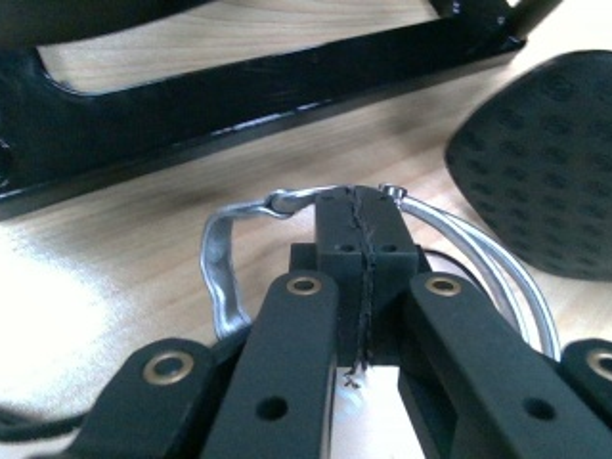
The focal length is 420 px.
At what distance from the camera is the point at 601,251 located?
6.09 inches

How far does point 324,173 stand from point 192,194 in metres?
0.05

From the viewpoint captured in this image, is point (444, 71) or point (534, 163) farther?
point (444, 71)

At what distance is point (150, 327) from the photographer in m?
0.14

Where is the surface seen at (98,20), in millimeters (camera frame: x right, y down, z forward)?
(-31, -31, 62)

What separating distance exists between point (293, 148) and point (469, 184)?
0.236ft

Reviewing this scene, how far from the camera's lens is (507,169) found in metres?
0.14

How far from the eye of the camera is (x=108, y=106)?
0.470 ft

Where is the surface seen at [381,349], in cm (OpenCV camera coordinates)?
(1.6, 2.6, 9.0)

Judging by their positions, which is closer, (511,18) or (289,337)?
(289,337)

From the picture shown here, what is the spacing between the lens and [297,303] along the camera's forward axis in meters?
0.07

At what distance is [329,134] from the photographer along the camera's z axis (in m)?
0.18

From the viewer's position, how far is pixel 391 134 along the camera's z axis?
19.2cm

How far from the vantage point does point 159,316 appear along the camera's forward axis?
0.14 meters

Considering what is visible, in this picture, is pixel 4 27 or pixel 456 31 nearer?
pixel 4 27

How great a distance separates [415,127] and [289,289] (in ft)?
0.48

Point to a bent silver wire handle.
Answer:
(230,274)

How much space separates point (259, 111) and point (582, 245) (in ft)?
0.45
